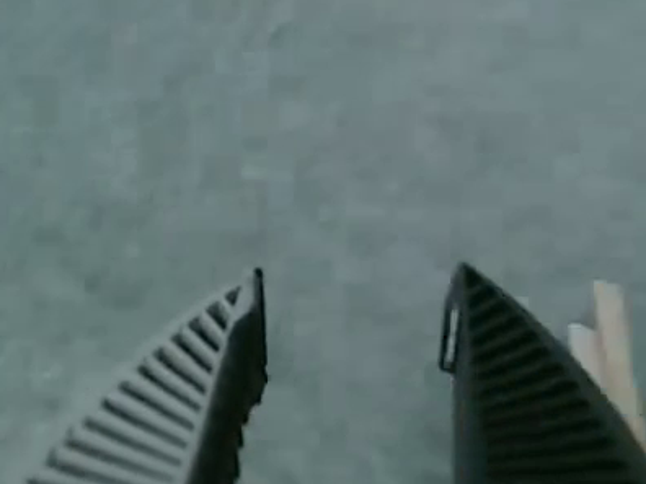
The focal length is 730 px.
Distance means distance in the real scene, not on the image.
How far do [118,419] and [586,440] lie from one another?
5.8 centimetres

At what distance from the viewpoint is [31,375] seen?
0.288 meters

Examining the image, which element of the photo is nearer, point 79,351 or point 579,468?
point 579,468

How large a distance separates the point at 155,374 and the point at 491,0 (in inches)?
13.36

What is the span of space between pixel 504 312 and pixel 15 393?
22.6 cm

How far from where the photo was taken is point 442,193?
1.095ft

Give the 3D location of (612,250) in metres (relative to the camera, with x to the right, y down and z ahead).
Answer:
(0.131, 0.004, 0.330)

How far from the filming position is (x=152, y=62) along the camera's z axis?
349mm

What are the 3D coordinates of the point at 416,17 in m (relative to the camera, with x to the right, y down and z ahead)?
(0.049, -0.117, 0.377)

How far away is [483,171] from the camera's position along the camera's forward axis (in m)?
0.340

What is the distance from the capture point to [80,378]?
0.948 feet

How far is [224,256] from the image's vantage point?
1.024ft

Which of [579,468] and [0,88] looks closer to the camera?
[579,468]

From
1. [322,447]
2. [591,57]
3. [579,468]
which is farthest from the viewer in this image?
[591,57]

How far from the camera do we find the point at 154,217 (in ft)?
1.039

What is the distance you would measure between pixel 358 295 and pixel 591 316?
10.1cm

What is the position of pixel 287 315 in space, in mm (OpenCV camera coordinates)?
(-14, 30, 305)

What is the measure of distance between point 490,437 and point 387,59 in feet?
0.966

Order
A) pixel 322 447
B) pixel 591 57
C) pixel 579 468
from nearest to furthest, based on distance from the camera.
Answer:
pixel 579 468
pixel 322 447
pixel 591 57

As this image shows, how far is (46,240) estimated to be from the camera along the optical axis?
0.309 meters

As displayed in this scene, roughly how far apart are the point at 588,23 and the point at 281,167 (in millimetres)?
187

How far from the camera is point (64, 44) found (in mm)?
348

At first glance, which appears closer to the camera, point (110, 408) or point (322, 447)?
point (110, 408)
